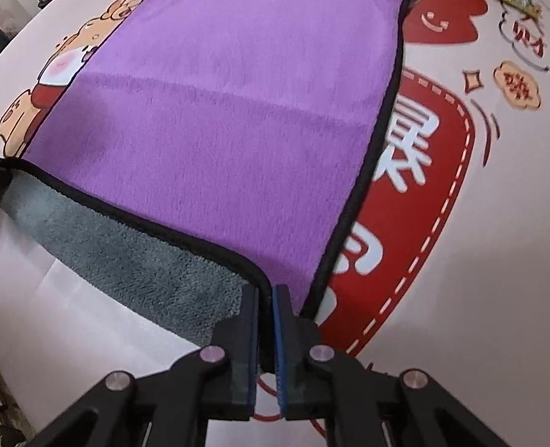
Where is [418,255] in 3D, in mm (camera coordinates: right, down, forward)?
(78, 18, 152)

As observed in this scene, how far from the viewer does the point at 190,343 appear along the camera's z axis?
6.06 inches

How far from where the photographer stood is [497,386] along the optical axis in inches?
4.81

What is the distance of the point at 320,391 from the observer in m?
0.069

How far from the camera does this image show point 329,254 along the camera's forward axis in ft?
0.512

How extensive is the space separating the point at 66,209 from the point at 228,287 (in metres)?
0.126

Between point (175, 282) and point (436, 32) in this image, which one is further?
point (436, 32)

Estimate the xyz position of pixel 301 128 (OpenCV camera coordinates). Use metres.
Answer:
(0.017, -0.058, 0.179)

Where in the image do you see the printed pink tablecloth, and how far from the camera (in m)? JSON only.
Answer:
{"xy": [511, 249], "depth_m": 0.144}

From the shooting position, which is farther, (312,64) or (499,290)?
(312,64)

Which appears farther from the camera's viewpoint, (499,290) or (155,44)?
(155,44)

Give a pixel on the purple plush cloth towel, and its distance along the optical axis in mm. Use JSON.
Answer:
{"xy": [223, 110], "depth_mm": 191}

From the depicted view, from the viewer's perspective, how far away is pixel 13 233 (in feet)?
0.639

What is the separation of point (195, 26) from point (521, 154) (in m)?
0.286

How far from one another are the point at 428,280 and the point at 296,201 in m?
0.085

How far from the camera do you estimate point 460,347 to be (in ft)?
0.440

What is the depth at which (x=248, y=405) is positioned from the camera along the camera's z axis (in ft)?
0.211

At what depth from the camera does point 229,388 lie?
0.225 ft

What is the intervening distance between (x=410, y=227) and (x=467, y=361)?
0.084 meters
